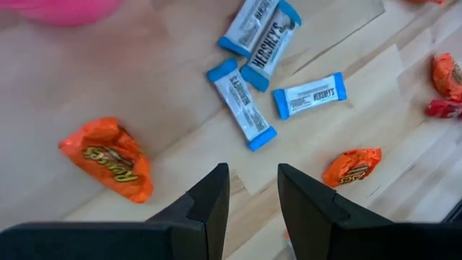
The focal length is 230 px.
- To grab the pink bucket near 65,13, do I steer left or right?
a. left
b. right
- a
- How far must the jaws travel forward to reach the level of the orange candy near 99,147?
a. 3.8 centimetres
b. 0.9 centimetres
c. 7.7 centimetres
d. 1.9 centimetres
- c
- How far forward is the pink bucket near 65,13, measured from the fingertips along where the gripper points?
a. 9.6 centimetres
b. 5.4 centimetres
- a
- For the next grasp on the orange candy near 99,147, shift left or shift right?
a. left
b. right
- a
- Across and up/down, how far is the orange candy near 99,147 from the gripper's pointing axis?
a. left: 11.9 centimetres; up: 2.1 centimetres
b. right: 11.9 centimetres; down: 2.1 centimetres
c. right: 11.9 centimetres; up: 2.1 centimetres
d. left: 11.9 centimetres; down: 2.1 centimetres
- d
